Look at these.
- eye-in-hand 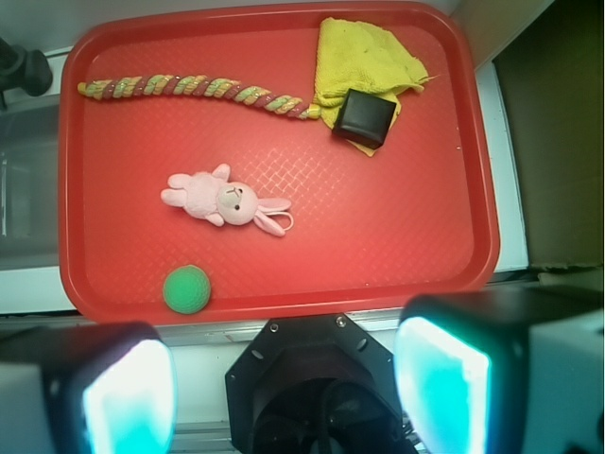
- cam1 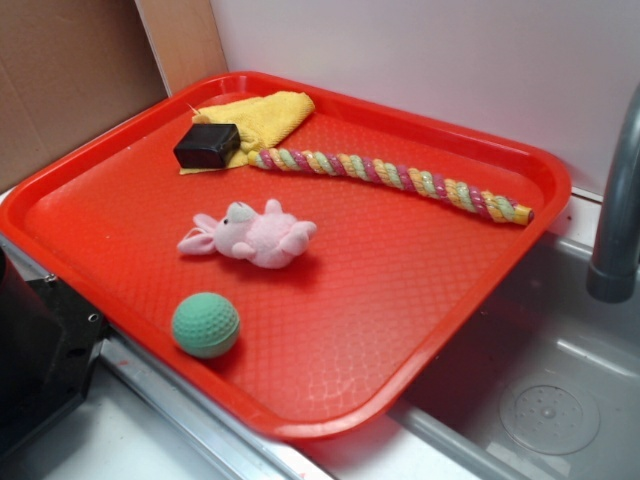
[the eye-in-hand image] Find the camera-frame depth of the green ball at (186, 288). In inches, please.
10.3
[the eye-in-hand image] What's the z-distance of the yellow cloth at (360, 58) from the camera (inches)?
11.2
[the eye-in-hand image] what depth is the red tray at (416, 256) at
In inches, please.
11.6
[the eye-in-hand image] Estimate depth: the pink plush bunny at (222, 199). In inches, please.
10.4
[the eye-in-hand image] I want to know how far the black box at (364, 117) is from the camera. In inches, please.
10.8
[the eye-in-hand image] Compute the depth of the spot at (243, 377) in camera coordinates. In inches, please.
10.7
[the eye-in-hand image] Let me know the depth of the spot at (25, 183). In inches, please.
11.8
